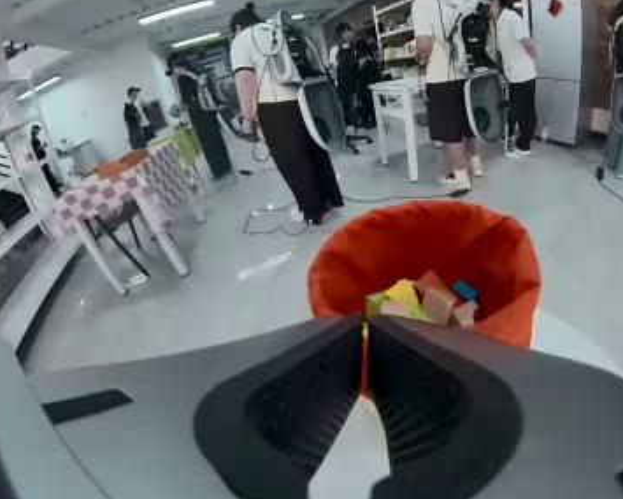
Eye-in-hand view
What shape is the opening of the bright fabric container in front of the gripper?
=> Its opening is round.
I want to know how far the spot at pixel <555, 243> is from the camera.
=> roughly 3.4 feet
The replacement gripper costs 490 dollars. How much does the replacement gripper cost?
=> 490 dollars
Looking at this photo, what's the depth of the checked cloth at <146, 188>?
=> roughly 4.4 feet
Which one is more distant from the lens: the spot at pixel <169, 171> or the spot at pixel <265, 39>?
=> the spot at pixel <169, 171>
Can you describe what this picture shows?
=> A gripper points toward an orange-red fabric bin of colourful blocks, while several people, some wearing backpacks, stand around a bright room with tables and shelves.
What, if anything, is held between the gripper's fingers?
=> The gripper doesn't appear to be holding anything.
